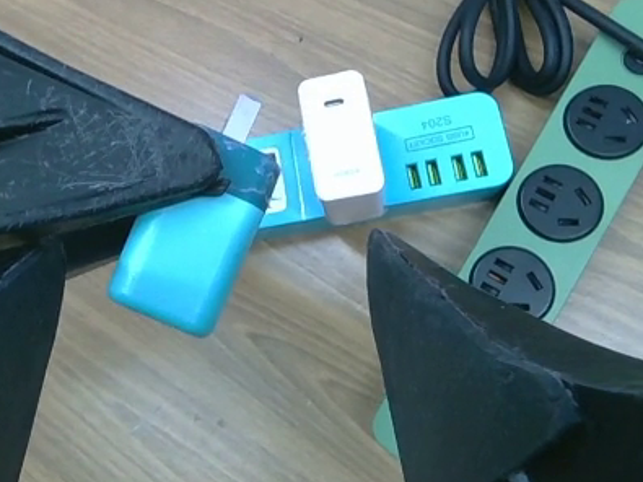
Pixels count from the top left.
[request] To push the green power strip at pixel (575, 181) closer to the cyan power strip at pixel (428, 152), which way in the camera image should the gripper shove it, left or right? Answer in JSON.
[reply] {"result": "left"}
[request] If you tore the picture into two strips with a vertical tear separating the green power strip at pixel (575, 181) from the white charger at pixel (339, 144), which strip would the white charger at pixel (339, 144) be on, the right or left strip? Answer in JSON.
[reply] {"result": "left"}
